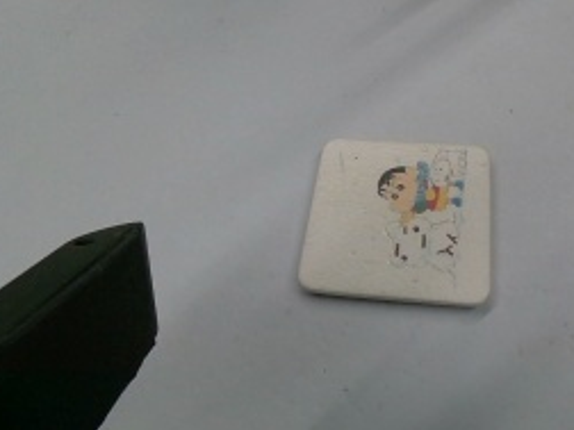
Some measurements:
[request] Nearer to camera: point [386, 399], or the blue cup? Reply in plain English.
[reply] I'd need a view that shows the blue cup, and this one doesn't.
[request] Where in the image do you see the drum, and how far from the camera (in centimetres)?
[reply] I don't see any drum in this image.
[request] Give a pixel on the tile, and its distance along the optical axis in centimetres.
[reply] [399, 224], 16.0 centimetres
